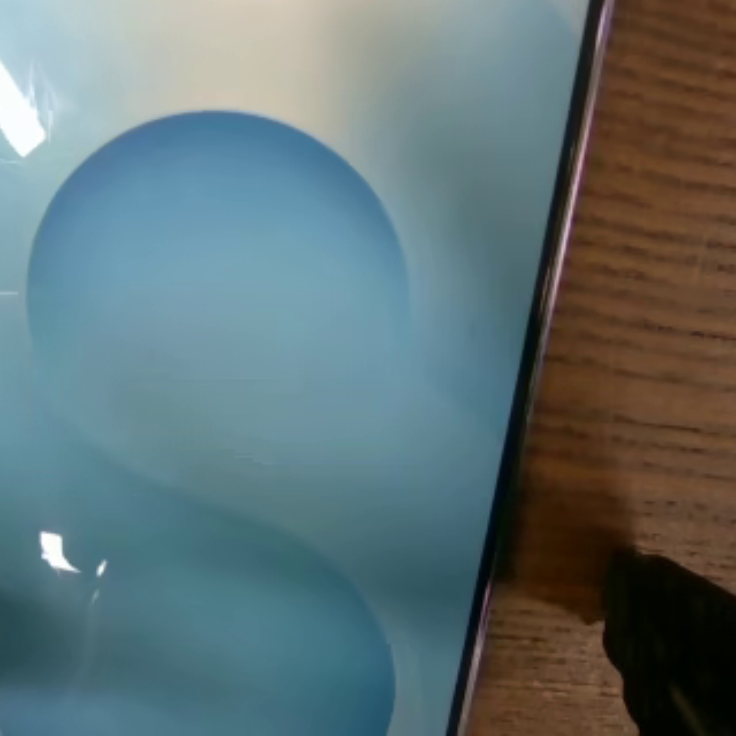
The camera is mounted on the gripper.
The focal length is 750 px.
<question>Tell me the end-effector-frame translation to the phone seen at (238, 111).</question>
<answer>left 0.3 cm / up 5.8 cm / forward 1.1 cm</answer>
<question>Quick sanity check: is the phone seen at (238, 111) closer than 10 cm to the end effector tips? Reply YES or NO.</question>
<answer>YES</answer>
